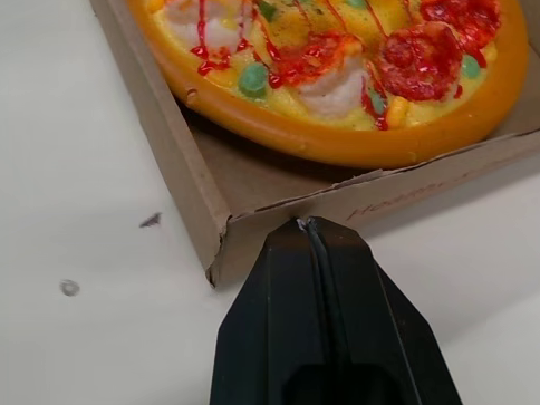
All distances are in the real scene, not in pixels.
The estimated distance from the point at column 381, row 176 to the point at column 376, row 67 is 62 mm.
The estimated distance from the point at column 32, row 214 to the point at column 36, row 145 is 26 mm.
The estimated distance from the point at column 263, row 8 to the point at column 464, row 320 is 132 mm.
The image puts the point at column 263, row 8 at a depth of 157 mm.
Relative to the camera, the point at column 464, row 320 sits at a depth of 153 mm.
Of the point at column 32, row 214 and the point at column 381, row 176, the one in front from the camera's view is the point at column 381, row 176.
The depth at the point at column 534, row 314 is 159 mm.
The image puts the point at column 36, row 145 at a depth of 153 mm.
